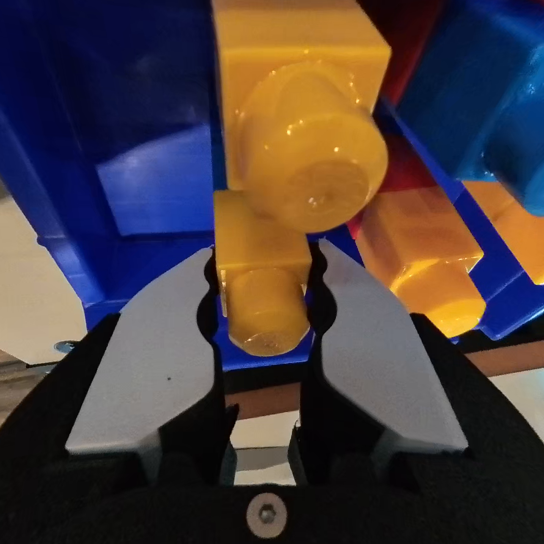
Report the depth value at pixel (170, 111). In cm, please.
about 17.9 centimeters
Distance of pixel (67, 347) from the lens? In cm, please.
about 36.8 centimeters
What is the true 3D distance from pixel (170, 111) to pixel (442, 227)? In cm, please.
about 14.4 centimeters
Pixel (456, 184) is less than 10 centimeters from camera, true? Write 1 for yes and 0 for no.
0
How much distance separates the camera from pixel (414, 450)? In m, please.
about 0.060 meters
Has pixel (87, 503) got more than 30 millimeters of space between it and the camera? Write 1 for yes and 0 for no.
1
